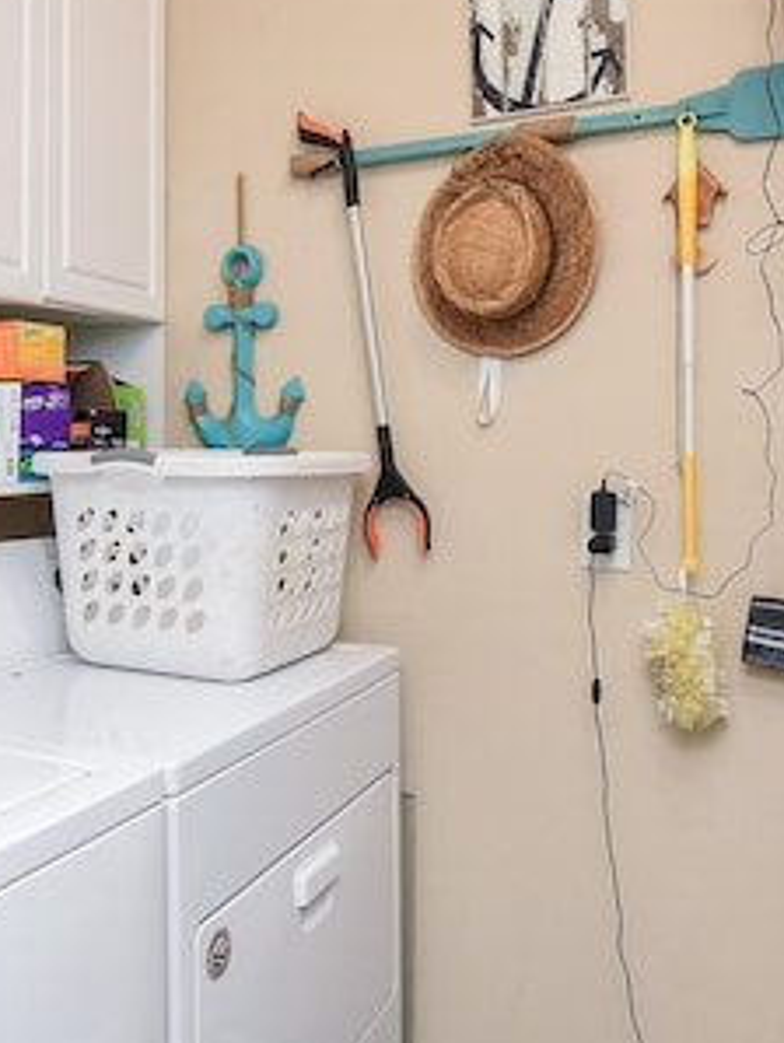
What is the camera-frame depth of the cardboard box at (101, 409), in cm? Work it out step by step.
Edge pixels: (96, 360), (96, 447)
Real size across the view: about 16.9 cm
Apparent size = 447 - 360 = 87 px
Focal length: about 980 px
Depth = focal length * real size / apparent size = 980 * 16.9 / 87 = 190.4 cm
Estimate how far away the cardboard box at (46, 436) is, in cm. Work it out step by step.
Edge pixels: (30, 382), (30, 480)
Real size across the view: about 17.6 cm
Apparent size = 480 - 382 = 98 px
Depth = focal length * real size / apparent size = 980 * 17.6 / 98 = 176.0 cm
